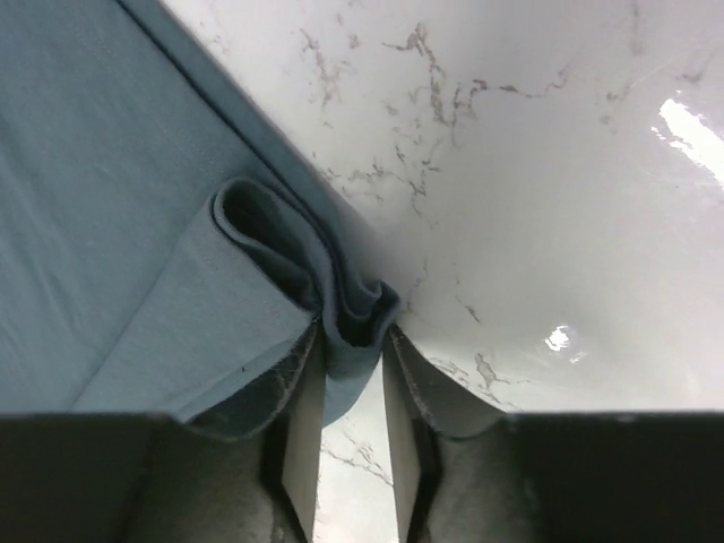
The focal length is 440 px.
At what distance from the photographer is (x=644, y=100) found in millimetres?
94

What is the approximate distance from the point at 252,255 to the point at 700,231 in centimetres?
11.9

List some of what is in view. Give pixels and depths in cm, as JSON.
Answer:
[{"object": "shirt", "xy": [351, 306], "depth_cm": 14.6}]

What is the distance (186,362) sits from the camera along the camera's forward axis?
198 mm

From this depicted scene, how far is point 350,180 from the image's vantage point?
0.433 feet

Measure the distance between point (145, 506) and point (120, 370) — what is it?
231 millimetres

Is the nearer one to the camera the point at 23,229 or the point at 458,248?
the point at 458,248

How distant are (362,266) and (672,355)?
0.295 feet

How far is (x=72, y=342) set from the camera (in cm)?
25.1

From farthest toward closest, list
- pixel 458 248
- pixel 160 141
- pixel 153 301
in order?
pixel 153 301 → pixel 160 141 → pixel 458 248

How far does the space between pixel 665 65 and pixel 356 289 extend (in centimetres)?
9.6

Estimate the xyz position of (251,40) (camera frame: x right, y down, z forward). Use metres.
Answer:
(-0.031, -0.066, 0.125)

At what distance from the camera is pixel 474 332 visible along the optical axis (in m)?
0.14

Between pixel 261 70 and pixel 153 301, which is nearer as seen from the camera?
pixel 261 70

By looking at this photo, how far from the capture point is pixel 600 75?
0.10m

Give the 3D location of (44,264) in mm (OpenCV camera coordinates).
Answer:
(-161, -4, 224)

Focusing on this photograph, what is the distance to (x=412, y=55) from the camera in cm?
10.9

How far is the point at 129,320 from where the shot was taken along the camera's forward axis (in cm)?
21.4
